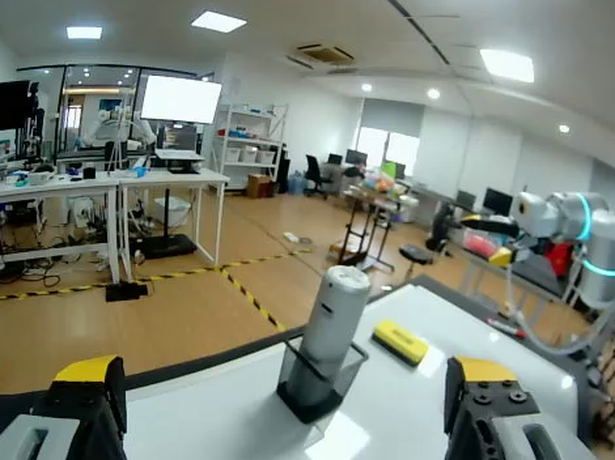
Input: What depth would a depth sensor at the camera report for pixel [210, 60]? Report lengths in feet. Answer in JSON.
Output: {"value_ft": 14.5}
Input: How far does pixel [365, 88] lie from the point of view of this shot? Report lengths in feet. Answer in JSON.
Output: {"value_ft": 15.4}
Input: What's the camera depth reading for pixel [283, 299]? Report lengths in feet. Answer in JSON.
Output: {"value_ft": 6.4}
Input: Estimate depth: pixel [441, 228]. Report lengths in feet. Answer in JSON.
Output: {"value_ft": 12.9}
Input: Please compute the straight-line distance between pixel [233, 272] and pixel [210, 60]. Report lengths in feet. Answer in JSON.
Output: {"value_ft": 14.7}
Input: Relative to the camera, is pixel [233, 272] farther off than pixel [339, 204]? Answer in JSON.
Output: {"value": false}
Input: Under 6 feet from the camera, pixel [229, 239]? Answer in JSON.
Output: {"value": false}
